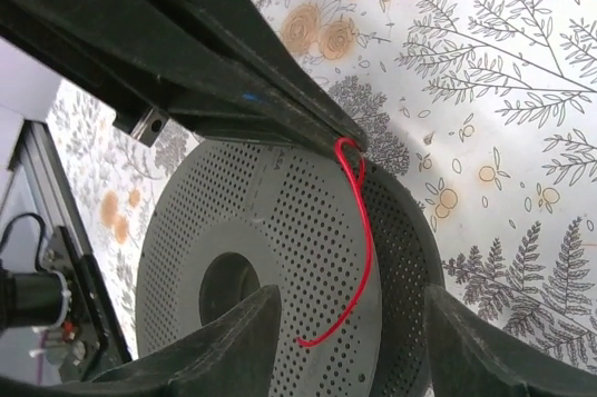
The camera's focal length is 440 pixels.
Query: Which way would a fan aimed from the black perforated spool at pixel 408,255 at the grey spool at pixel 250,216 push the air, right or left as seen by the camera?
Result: left
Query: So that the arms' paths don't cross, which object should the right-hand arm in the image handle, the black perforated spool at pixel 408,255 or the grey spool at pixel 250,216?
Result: the black perforated spool
